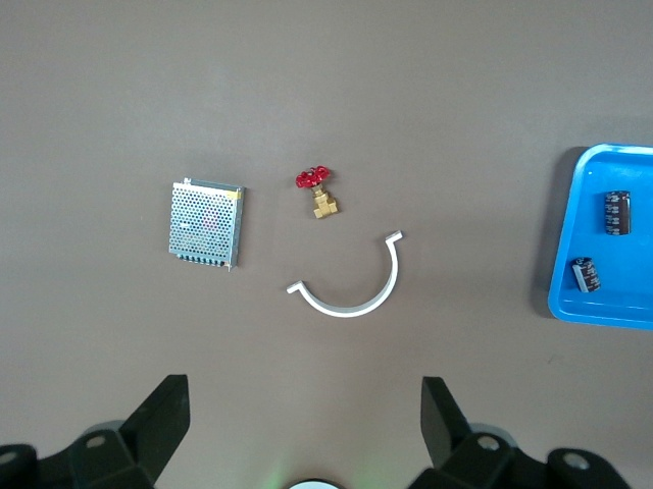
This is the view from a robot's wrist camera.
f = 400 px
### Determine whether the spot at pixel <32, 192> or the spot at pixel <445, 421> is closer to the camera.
spot at pixel <445, 421>

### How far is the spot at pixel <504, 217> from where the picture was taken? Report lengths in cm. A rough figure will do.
60

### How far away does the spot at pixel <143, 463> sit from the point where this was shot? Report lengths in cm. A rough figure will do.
11

